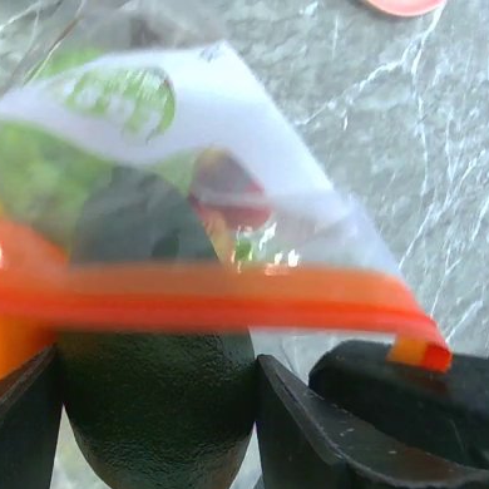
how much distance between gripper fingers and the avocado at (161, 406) Roughly 30mm
